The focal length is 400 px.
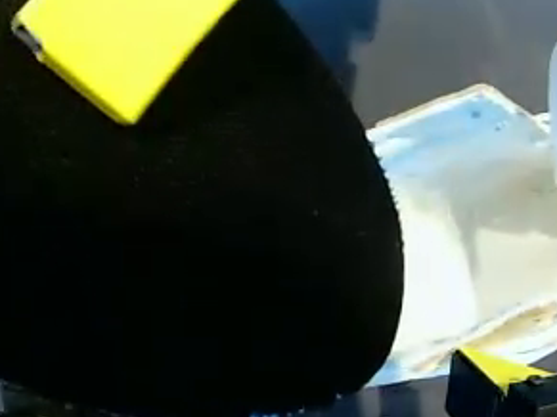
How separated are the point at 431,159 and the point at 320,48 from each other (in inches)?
6.23

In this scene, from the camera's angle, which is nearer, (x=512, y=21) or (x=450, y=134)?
(x=450, y=134)

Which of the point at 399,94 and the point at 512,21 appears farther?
the point at 512,21

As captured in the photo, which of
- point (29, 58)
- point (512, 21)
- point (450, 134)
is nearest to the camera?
point (29, 58)

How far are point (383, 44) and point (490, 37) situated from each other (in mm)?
95

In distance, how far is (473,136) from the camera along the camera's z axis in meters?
0.13

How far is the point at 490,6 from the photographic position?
282 mm

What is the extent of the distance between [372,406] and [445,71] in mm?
224

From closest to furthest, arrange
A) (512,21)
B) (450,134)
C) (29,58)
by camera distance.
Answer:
(29,58)
(450,134)
(512,21)

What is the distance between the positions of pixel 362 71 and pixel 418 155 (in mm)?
138

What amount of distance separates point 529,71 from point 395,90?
120 millimetres

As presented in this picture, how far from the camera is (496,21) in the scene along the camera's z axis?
0.28 metres

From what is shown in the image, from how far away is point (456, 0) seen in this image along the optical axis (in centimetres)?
28.4

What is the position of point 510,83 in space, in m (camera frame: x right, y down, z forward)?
(0.170, -0.094, 0.253)

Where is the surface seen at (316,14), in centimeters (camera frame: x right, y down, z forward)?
(2.7, -14.8, 28.1)

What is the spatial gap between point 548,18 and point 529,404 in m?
0.36

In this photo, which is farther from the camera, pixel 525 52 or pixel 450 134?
pixel 525 52

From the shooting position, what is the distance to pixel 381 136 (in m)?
0.14

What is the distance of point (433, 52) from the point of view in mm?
264

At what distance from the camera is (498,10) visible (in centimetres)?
28.1

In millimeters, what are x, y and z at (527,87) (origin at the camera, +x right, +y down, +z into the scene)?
(185, -92, 251)

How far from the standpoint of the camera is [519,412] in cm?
6.7

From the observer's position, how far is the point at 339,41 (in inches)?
10.62
